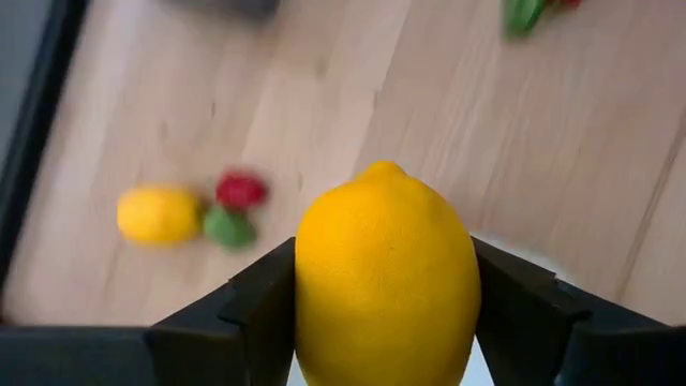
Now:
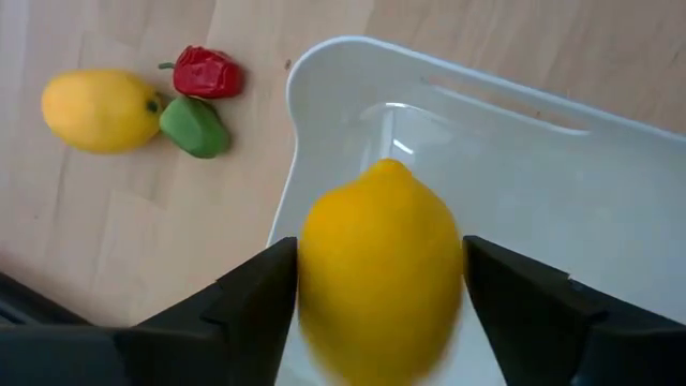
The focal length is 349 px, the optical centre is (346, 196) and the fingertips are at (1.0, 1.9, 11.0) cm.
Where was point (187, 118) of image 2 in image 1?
[224, 221]
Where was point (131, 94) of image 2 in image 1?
[184, 204]
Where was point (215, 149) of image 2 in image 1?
[243, 241]
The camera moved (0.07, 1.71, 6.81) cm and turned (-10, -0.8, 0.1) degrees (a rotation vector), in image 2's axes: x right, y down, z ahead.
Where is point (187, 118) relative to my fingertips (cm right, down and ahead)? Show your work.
In image 1: (224, 221)
Lens distortion: small
Corrected for the turn = (224, 221) rotated by (10, 0.8, -0.1) degrees = (229, 160)
Shift in x = 229 - 187 = 42 px
Pixels from centre = 229 - 346 = -117 px
Depth = (focal length · move right - pixels from centre · move ahead) / shift = (349 · 0.07 - (-117) · 6.81) / 42 = (24.43 - (-796.77)) / 42 = 821.2 / 42 = 19.6 cm
Right of the camera = (x - centre x) · depth / focal length = (187 - 346) · 19.6 / 349 = -8.9 cm
Down from the camera = (y - centre y) · depth / focal length = (118 - 196) · 19.6 / 349 = -4.4 cm
From the fingertips = (right, down, depth) - fingertips = (-8.9, -4.4, 19.6) - (1.0, 1.9, 11.0) = (-9.9, -6.3, 8.6) cm
Would the fingertips close on that exact spot? no
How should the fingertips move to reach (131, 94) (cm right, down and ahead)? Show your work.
In image 1: (184, 204)
Lens distortion: small
Corrected for the turn = (184, 204) rotated by (10, 0.8, -0.1) degrees = (188, 143)
Shift in x = 188 - 131 = 57 px
Pixels from centre = 188 - 346 = -158 px
Depth = (focal length · move right - pixels from centre · move ahead) / shift = (349 · 0.07 - (-158) · 6.81) / 57 = (24.43 - (-1075.98)) / 57 = 1100.41 / 57 = 19.3 cm
Right of the camera = (x - centre x) · depth / focal length = (131 - 346) · 19.3 / 349 = -11.9 cm
Down from the camera = (y - centre y) · depth / focal length = (94 - 196) · 19.3 / 349 = -5.6 cm
From the fingertips = (right, down, depth) - fingertips = (-11.9, -5.6, 19.3) - (1.0, 1.9, 11.0) = (-12.9, -7.5, 8.3) cm
Would the fingertips close on that exact spot? no
